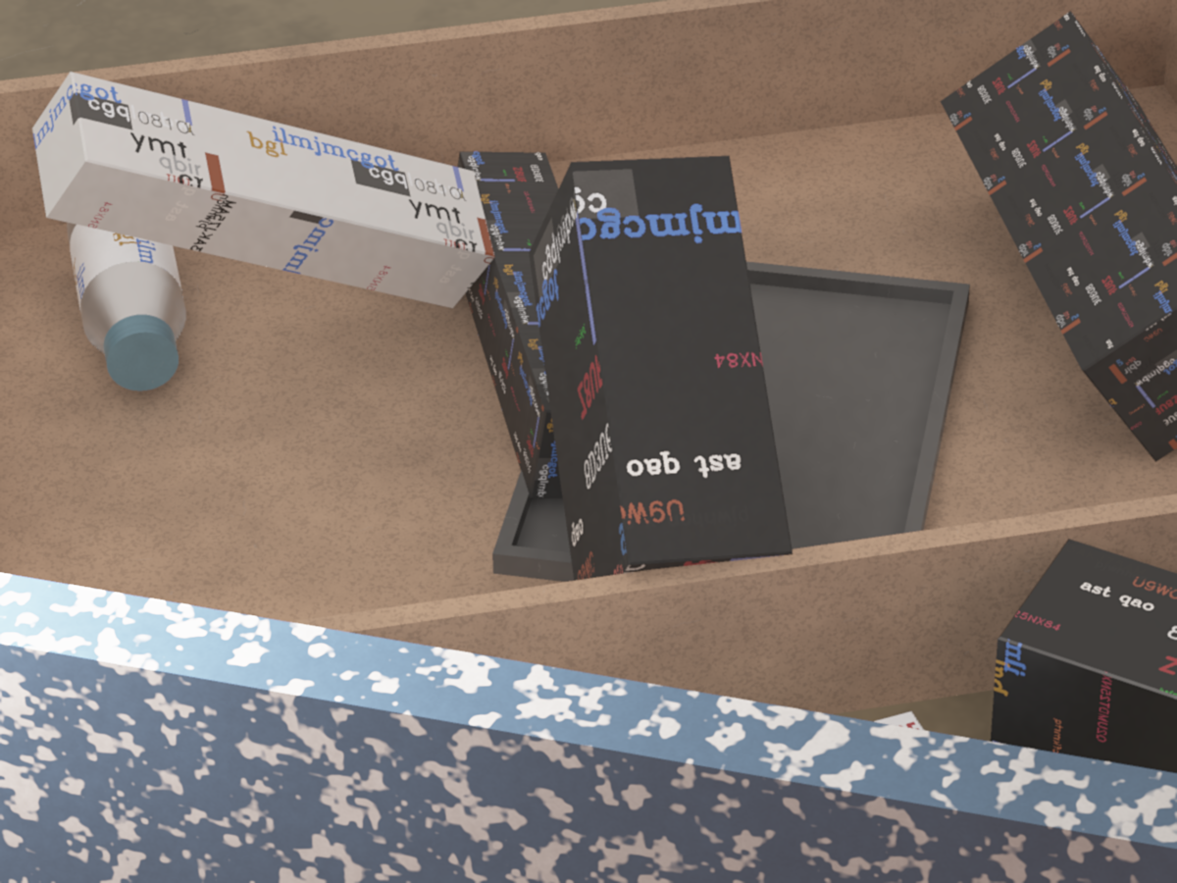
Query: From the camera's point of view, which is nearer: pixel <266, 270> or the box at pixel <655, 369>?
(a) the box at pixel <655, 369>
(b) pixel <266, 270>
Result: a
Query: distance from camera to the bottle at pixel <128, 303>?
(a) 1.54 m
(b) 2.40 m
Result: a
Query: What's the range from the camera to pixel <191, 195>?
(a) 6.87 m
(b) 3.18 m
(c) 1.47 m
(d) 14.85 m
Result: c
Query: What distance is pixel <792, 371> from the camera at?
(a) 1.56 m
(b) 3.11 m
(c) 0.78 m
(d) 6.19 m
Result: a
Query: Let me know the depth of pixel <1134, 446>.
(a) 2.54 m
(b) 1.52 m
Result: b
